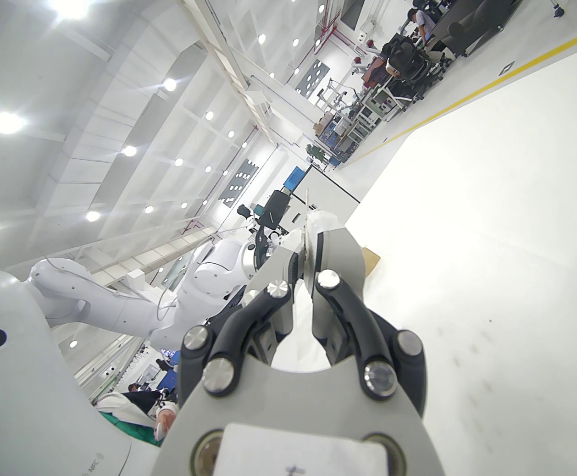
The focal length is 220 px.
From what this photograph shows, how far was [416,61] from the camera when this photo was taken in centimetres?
365.5

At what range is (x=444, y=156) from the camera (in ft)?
1.260

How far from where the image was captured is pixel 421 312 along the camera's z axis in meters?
0.239

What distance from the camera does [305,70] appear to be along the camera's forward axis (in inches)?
239.82

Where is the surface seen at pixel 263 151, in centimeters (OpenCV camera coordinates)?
(-75.7, -279.6, 689.6)

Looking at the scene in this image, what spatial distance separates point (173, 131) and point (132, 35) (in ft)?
6.527

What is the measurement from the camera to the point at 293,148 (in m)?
6.609

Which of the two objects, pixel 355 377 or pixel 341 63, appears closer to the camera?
pixel 355 377

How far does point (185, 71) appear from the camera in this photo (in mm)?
4277

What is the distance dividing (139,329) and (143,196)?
5.560 m

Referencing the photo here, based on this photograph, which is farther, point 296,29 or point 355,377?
point 296,29

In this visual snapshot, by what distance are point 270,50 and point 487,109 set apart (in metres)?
7.024

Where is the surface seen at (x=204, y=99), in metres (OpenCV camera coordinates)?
(-2.009, -3.371, 5.064)

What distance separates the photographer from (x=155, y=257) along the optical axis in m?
6.450

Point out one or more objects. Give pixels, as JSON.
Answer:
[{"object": "thin silver metal key", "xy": [307, 205]}]

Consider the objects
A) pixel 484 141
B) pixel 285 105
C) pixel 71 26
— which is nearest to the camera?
pixel 484 141

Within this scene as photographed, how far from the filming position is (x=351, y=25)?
5595 mm

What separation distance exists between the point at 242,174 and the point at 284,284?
730.5cm
